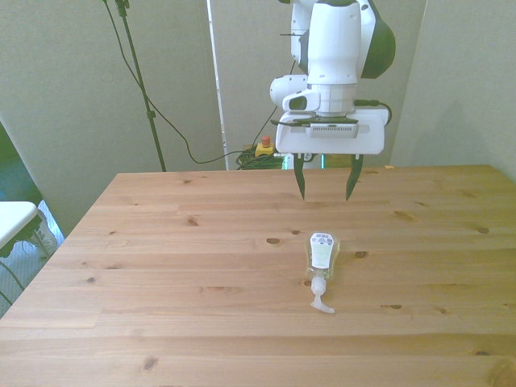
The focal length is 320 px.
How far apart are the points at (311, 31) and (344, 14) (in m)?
0.056
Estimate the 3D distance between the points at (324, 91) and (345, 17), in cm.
11.1
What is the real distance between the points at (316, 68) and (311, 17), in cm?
8.0
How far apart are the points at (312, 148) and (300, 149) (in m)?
0.023
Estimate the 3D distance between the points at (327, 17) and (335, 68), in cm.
7.5
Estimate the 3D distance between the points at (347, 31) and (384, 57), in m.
0.125
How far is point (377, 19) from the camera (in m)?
0.608
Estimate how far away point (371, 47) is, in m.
0.571
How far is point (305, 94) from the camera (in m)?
0.551
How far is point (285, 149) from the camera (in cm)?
60.1
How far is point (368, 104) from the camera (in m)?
0.561
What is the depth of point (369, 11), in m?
0.623
